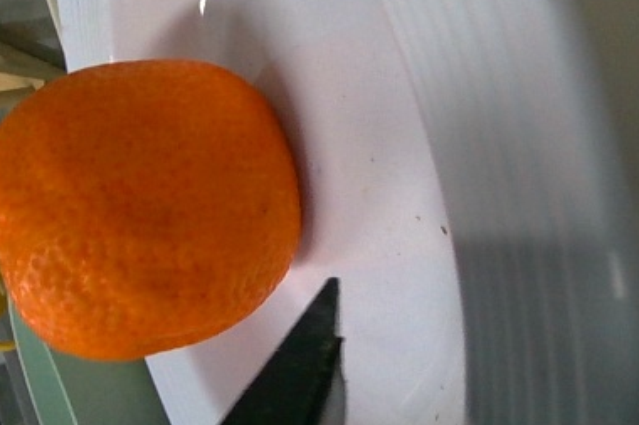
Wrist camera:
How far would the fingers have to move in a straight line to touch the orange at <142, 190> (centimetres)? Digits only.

5.8

